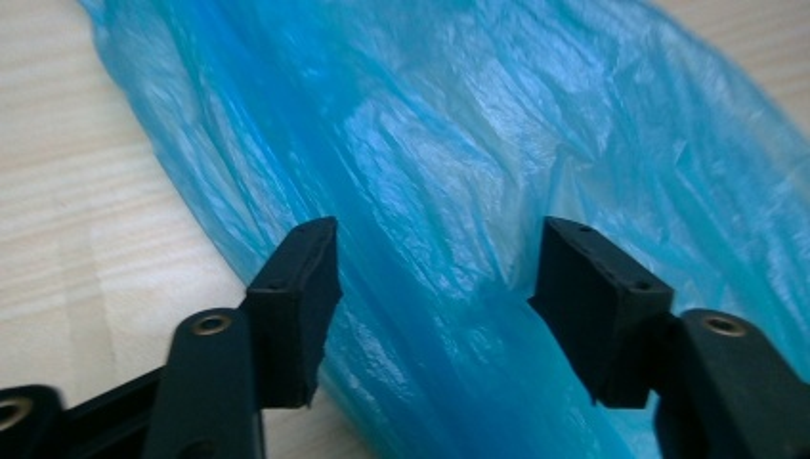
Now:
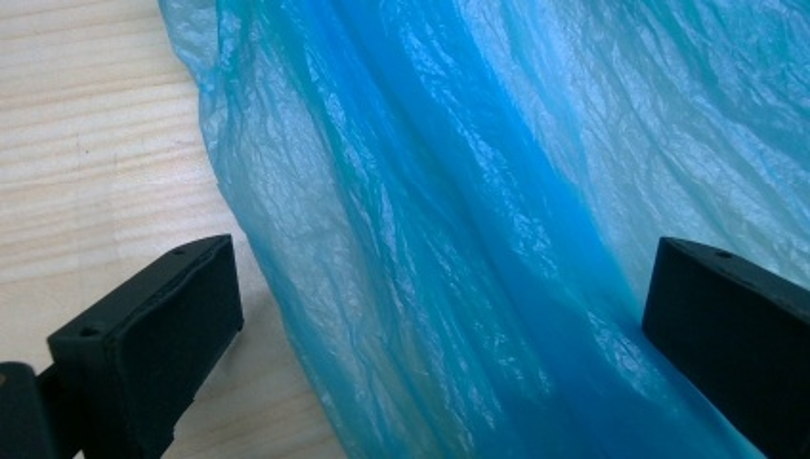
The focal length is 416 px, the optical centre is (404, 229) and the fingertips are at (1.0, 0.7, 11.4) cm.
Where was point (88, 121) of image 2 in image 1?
[62, 179]
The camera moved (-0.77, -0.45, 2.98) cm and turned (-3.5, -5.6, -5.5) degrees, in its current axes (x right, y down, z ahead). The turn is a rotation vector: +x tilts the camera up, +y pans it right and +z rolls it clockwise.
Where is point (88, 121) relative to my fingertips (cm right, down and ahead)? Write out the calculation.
In image 1: (62, 179)
Lens distortion: small
Without the rotation = (62, 179) rotated by (3.5, 5.6, 5.5) degrees = (129, 129)
Disparity in x = 129 − 88 = 41 px
Pixels from centre = 129 − 404 = -275 px
Depth = (focal length × move right − pixels from centre × move ahead) ÷ disparity = (416 × (-0.77) − (-275) × 2.98) ÷ 41 = (-320.32 − (-819.5)) ÷ 41 = 499.18 ÷ 41 = 12.2 cm
Right of the camera = (x − centre x) × depth ÷ focal length = (88 − 404) × 12.2 ÷ 416 = -9.3 cm
Down from the camera = (y − centre y) × depth ÷ focal length = (121 − 229) × 12.2 ÷ 416 = -3.2 cm
From the fingertips = (right, down, depth) − fingertips = (-9.3, -3.2, 12.2) − (1.0, 0.7, 11.4) = (-10.3, -3.9, 0.8) cm
Between the fingers? no
